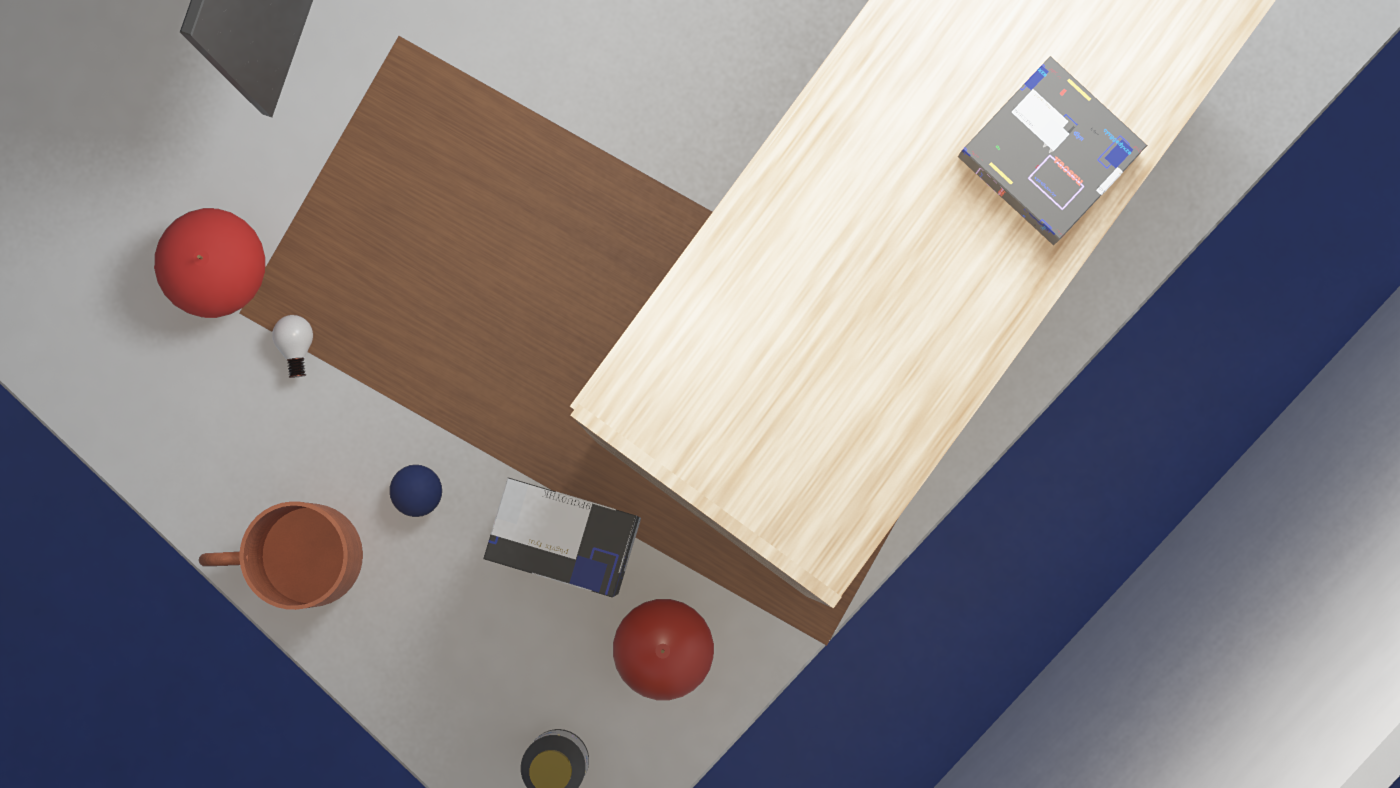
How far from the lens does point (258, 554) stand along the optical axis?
217.1 cm

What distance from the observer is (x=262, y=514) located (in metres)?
2.102

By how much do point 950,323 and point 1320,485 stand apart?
2.841 feet

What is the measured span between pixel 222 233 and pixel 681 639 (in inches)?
17.86

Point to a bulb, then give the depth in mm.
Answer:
[293, 342], 2176 mm

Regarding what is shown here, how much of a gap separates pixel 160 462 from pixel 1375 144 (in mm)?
1508

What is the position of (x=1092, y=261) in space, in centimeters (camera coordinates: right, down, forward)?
(30.0, -10.1, 220.9)

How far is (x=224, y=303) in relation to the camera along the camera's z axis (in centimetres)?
214.8

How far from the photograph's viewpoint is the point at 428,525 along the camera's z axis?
219.8cm

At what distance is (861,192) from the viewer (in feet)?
5.782

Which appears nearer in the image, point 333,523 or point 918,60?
point 918,60

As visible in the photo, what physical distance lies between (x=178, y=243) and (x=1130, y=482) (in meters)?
1.308

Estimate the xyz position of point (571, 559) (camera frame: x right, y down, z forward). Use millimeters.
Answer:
(-91, 117, 2038)

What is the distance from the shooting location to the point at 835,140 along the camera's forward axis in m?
1.764

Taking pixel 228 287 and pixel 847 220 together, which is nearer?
pixel 847 220

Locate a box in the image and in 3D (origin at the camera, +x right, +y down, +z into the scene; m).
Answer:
[562,538], at (-0.097, 0.102, 2.039)

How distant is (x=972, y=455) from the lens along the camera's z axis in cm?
220.1

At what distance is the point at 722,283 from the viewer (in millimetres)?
1759
